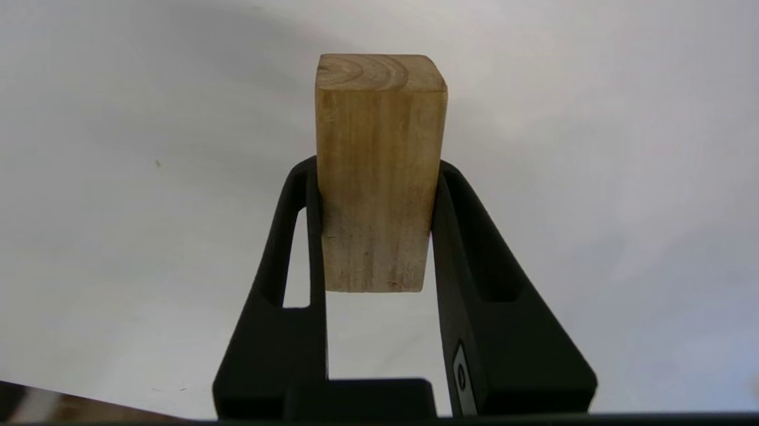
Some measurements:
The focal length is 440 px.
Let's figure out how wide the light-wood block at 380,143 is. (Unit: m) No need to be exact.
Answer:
roughly 0.03 m
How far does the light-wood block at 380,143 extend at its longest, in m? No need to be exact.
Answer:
close to 0.06 m
